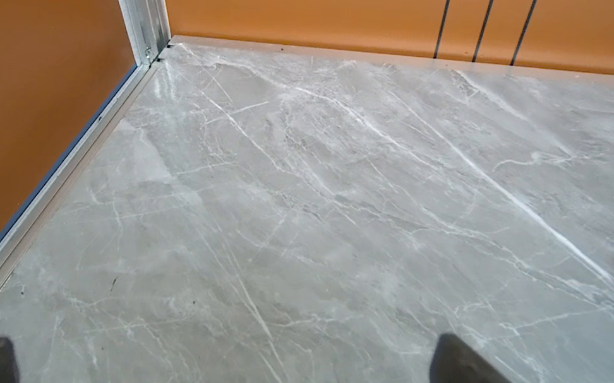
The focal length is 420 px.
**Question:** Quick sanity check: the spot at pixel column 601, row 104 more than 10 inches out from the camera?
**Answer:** yes

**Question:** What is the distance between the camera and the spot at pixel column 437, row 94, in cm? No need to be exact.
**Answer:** about 42 centimeters

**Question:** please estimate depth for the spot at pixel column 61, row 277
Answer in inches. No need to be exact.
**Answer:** about 11 inches

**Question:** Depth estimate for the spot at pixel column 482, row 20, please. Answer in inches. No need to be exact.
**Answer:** about 18 inches

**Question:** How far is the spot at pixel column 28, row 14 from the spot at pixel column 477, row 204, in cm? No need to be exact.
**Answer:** about 39 centimeters

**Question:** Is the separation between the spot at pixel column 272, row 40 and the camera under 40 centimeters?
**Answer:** no

